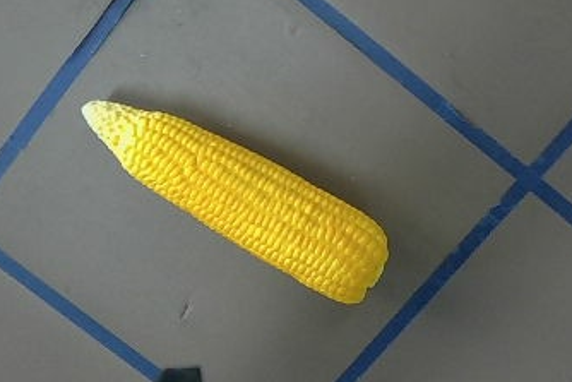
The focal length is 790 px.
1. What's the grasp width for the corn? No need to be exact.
5 cm.
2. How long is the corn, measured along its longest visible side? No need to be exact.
18 cm.
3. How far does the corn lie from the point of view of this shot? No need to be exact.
42 cm.
